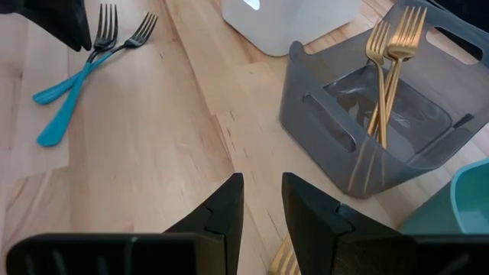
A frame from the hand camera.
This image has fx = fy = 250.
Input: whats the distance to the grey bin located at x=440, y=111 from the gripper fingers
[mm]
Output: 297 millimeters
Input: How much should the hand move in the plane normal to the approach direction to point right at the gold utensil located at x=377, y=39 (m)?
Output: 0.14 meters right / 0.06 meters up
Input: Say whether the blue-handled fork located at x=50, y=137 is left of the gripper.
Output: yes
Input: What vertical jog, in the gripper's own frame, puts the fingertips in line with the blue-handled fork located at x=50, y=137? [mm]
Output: 26 millimeters down
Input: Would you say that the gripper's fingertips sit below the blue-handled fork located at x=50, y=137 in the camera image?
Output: yes
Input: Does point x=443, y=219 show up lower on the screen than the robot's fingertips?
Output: yes
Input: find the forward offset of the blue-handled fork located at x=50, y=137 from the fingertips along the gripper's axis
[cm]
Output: 12 centimeters
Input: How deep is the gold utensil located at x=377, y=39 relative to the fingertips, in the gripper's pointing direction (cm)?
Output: 20 centimeters
